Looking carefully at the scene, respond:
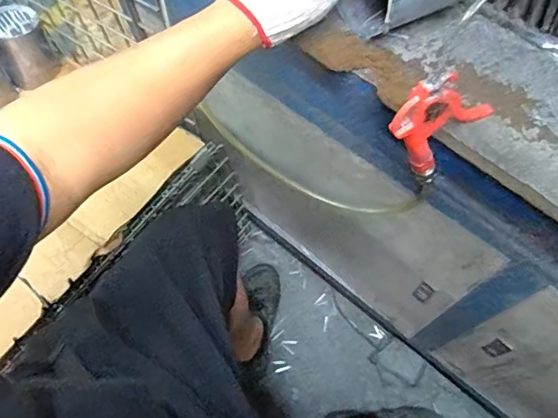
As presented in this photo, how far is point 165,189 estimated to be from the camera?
2.670 feet

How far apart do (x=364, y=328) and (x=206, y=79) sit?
35.58 inches

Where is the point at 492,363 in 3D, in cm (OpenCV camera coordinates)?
(36.6, 26.5, 85.0)

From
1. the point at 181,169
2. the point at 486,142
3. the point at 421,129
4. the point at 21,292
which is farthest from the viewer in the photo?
the point at 181,169

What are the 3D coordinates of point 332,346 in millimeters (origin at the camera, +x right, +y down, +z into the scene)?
(130, 333, 1204)

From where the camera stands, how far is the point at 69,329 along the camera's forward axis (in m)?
0.580

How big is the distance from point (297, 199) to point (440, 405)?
0.569 m

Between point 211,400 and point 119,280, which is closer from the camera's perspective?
point 211,400

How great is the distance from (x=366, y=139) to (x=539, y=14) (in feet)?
0.721

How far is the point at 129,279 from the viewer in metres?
0.651

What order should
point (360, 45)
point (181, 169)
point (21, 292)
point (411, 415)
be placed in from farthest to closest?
point (411, 415) > point (181, 169) > point (21, 292) > point (360, 45)

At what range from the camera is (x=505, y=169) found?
1.396 feet

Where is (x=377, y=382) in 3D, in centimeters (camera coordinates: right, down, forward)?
(22.5, 39.8, 114.1)

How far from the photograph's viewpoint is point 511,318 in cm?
67.3

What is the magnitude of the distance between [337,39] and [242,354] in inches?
28.36

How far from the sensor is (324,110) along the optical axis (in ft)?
1.929

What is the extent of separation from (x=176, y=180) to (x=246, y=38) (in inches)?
16.74

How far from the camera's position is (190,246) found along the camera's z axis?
716 millimetres

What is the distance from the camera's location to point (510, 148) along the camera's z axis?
17.12 inches

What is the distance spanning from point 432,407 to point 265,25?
0.982 m

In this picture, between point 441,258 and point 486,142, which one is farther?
point 441,258

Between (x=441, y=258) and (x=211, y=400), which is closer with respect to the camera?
(x=211, y=400)

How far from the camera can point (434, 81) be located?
0.359m
